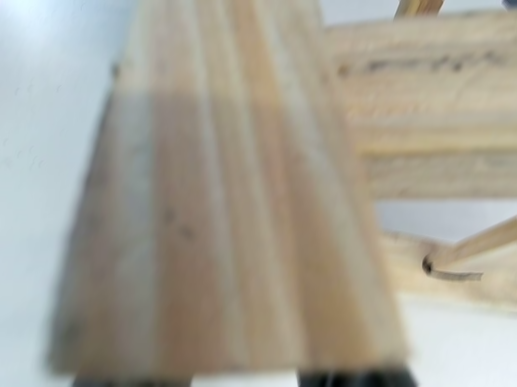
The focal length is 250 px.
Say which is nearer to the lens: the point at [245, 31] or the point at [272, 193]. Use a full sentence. Weighing the point at [245, 31] against the point at [272, 193] for camera distance, the nearer is the point at [272, 193].
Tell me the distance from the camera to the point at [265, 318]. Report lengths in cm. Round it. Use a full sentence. Looking through the camera, the point at [265, 318] is about 5 cm away.
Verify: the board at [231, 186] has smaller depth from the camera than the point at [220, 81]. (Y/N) Y
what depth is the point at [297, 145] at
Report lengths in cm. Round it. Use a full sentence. The distance from the camera to the point at [297, 145] comes out to 7 cm.
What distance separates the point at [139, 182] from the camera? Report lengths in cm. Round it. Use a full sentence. The point at [139, 182] has a depth from the camera of 7 cm.
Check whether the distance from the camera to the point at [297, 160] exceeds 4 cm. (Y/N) Y
